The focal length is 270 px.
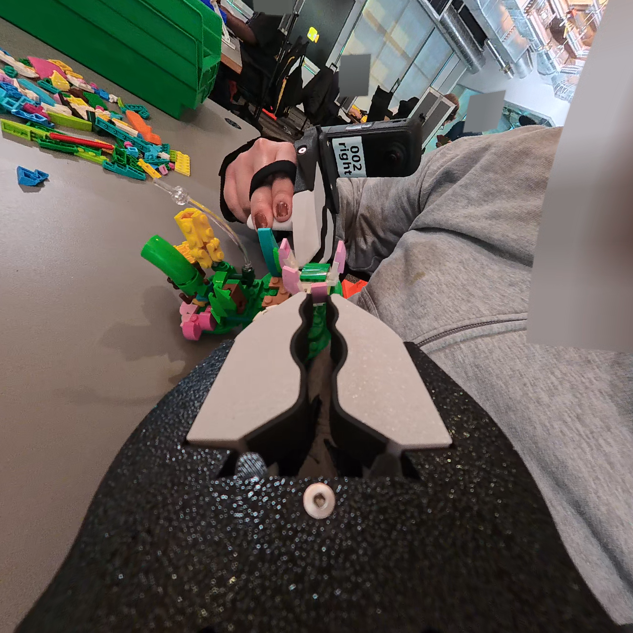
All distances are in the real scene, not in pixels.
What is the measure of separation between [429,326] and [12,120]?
0.383m

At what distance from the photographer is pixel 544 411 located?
0.150 metres

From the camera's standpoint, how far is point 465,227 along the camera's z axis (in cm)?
24.9

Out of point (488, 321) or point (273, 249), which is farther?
point (488, 321)

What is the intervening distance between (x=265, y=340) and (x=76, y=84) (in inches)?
16.65

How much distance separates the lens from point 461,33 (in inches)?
181.98

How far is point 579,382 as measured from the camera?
15.1 cm

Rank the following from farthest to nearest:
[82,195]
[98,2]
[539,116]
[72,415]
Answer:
[539,116] > [98,2] > [82,195] > [72,415]

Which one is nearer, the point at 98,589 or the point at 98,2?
the point at 98,589

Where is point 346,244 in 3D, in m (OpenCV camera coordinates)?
(0.048, -0.114, 0.420)

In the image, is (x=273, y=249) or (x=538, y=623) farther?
(x=273, y=249)

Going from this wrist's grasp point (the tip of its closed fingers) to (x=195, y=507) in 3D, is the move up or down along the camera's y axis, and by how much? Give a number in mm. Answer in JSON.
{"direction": "down", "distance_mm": 44}

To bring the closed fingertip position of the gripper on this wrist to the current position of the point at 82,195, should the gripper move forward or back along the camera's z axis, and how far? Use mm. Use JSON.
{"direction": "forward", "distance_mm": 69}

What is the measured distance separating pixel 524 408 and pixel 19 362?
265mm

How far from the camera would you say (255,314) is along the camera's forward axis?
0.162 meters

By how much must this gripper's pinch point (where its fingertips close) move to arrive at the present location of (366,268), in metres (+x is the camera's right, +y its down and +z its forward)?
(0.080, -0.067, 0.284)

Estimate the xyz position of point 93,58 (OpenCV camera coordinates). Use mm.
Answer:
(-292, -338, 348)

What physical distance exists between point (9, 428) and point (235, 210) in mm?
203

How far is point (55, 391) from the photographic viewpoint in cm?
12.6

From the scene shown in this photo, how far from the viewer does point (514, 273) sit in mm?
209

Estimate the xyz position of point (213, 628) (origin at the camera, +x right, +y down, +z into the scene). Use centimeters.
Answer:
(-1.4, 4.3, 3.6)

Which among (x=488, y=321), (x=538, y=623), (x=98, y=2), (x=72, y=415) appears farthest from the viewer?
(x=98, y=2)

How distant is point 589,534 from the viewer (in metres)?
0.130

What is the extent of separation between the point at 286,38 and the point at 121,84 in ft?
8.841

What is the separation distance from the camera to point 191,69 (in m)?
0.361

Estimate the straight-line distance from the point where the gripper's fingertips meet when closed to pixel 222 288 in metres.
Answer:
0.055

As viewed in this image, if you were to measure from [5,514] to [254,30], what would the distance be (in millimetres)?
3303
